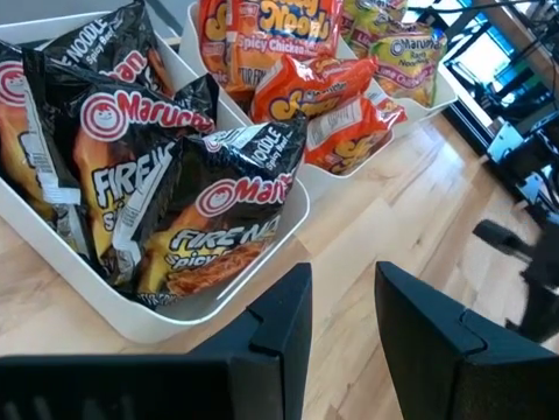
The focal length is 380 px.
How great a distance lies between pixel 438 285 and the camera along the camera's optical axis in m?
0.428

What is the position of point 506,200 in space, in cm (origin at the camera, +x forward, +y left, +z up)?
(64.1, -40.4, 1.8)

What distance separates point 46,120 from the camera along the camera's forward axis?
19.1cm

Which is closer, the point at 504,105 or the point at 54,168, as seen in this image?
the point at 54,168

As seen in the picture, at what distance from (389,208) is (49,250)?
1.168 ft

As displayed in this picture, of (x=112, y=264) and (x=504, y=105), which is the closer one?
(x=112, y=264)

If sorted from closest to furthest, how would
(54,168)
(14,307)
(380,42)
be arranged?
(54,168) < (14,307) < (380,42)

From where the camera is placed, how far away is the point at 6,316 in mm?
225

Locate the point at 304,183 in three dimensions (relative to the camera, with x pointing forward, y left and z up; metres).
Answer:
(0.316, -0.022, 0.022)

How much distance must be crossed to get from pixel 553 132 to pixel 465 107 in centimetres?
16.8

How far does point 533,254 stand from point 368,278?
15.0cm

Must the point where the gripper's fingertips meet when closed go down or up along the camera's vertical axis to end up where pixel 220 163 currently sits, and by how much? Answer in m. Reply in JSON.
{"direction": "up", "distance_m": 0.041}

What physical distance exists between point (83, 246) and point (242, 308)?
126 millimetres

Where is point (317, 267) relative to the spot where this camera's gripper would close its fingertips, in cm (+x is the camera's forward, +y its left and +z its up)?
(24.5, -1.8, -3.4)

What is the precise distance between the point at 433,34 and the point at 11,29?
473 mm

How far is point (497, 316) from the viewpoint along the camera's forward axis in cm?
45.5

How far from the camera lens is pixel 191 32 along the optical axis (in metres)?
0.319

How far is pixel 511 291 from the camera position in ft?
1.643

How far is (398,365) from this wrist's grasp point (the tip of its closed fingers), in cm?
3.1

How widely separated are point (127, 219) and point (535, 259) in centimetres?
31.7

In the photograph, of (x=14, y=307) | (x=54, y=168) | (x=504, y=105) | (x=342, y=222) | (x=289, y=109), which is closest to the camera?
(x=54, y=168)

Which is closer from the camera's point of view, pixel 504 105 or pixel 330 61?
pixel 330 61

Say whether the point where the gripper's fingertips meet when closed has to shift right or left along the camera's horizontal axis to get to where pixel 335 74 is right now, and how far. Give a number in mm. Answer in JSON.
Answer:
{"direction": "right", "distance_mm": 31}

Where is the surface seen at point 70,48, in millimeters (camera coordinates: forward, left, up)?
(250, 133, 103)

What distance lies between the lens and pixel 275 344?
0.061 m

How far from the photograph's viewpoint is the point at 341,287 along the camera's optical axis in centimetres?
35.5

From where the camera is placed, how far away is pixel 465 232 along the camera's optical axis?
51.6 centimetres
